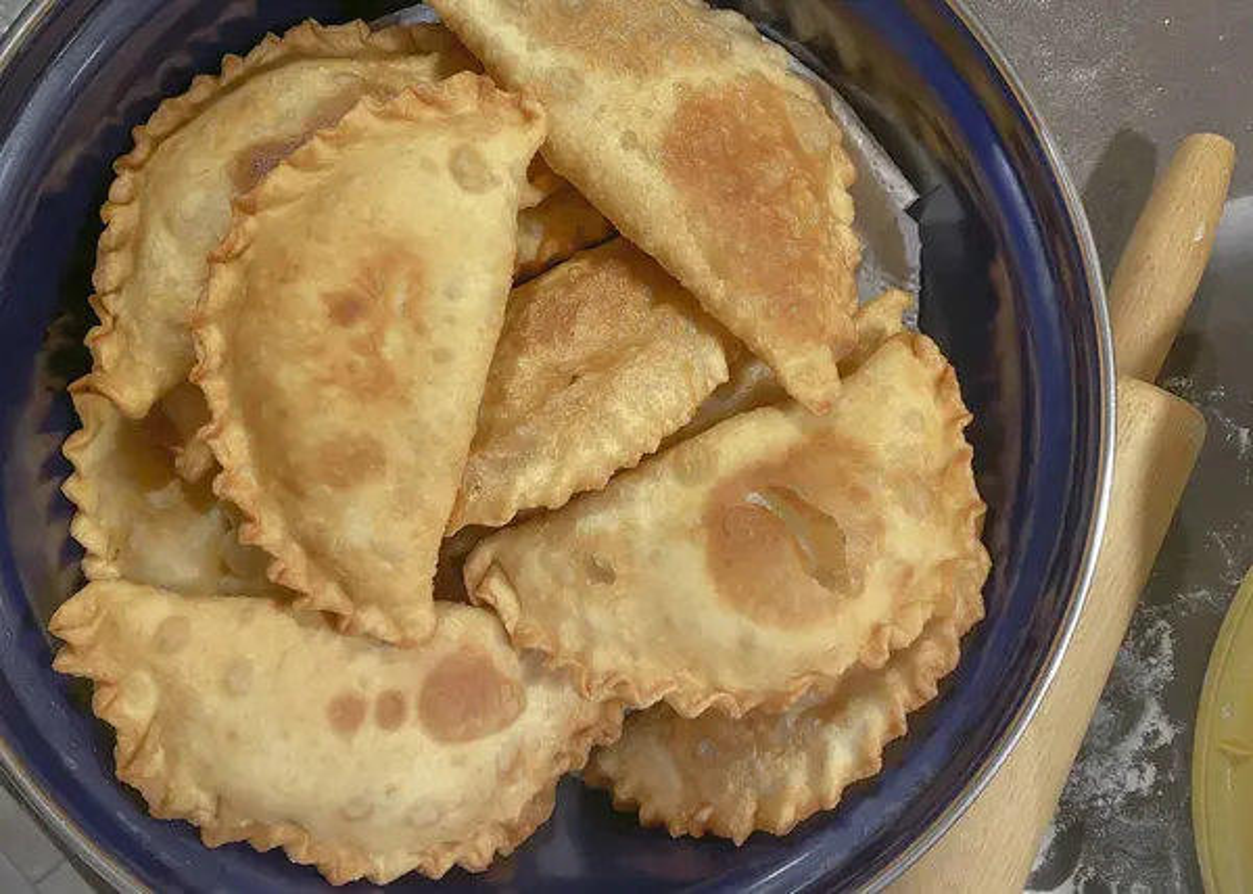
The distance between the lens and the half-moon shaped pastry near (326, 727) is 44.8 centimeters.
